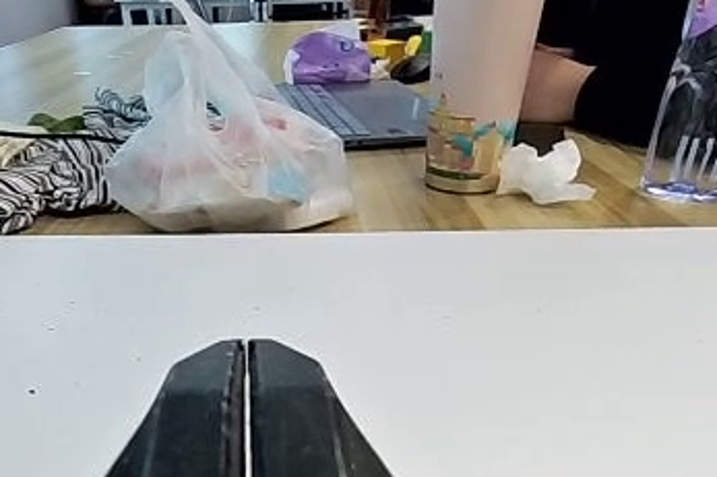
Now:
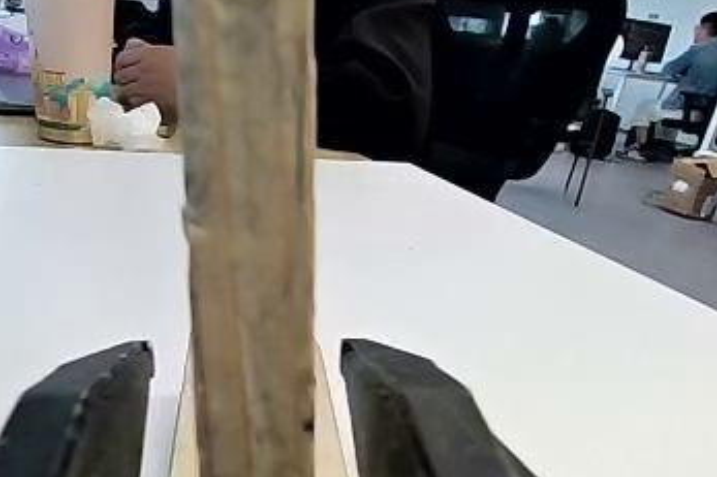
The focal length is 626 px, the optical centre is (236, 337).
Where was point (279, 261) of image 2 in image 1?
moved
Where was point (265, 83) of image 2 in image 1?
moved
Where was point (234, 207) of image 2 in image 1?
moved
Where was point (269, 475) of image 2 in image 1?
moved
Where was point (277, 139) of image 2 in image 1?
moved
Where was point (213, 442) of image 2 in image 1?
moved
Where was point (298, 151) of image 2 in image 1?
moved
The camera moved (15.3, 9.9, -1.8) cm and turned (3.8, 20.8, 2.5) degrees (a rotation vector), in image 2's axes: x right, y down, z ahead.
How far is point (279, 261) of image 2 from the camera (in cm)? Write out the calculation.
In image 1: it moved, so can't triangulate
Depth ≈ 5.9 cm
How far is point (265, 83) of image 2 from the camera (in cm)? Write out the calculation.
In image 1: it moved, so can't triangulate
Depth ≈ 5.7 cm
